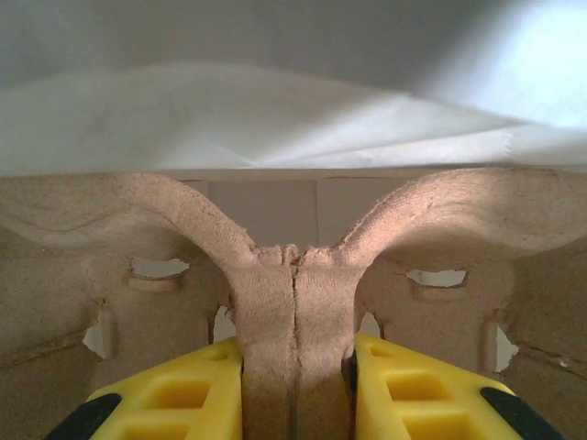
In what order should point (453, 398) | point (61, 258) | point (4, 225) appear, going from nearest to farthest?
point (453, 398), point (4, 225), point (61, 258)

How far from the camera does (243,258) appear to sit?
2.84 inches

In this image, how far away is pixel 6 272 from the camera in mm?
96

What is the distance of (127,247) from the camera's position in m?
0.095

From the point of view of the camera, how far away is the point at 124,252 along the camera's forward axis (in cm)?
9.8

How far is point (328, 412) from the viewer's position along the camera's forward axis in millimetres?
71

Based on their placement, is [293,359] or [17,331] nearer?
[293,359]

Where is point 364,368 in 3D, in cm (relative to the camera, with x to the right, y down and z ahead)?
(1.4, 3.0, 7.2)

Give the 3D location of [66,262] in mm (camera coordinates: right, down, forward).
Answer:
(-67, 13, 106)

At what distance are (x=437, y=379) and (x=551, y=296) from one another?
0.060 metres

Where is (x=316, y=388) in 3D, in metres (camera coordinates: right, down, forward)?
(0.004, 0.033, 0.071)

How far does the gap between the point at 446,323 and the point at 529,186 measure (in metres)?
0.055

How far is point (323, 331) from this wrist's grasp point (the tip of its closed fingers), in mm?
25

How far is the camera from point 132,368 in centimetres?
10.8

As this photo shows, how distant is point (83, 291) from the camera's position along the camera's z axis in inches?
4.26

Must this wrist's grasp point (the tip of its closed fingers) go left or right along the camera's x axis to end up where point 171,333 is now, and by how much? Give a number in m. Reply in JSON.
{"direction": "left", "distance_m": 0.038}

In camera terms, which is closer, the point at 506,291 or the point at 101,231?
the point at 101,231

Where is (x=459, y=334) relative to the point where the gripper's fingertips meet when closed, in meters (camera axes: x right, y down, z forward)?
(0.050, 0.001, 0.018)

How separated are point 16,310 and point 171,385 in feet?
0.194

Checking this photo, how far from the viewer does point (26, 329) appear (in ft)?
0.325

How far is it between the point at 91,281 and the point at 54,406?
0.124ft

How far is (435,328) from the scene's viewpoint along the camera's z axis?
0.368 feet

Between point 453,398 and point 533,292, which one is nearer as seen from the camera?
point 453,398

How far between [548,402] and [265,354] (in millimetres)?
92

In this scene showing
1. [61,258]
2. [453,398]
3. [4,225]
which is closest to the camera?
[453,398]
